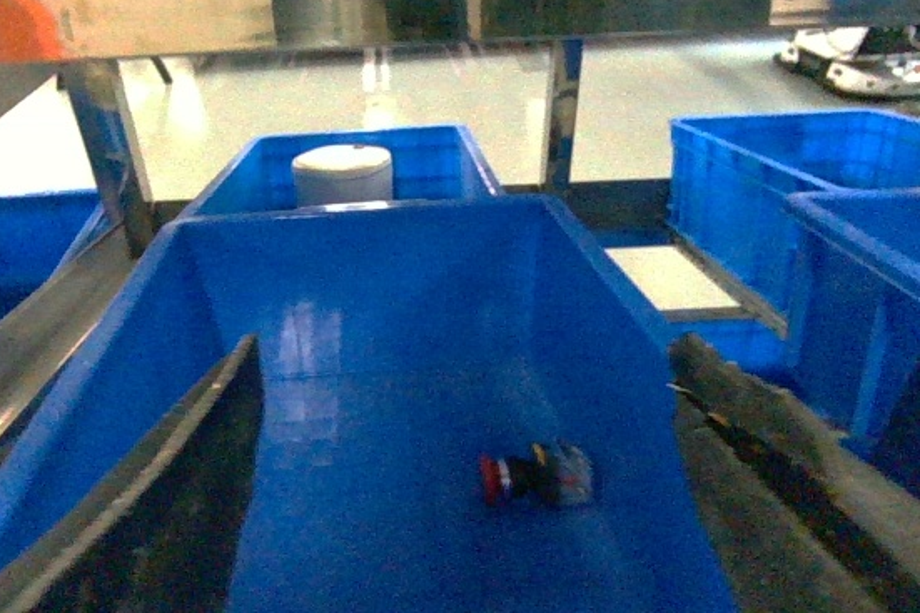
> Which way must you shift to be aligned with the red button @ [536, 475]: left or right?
Hmm, right.
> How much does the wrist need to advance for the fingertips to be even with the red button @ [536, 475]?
26.4 centimeters from the fingertips.
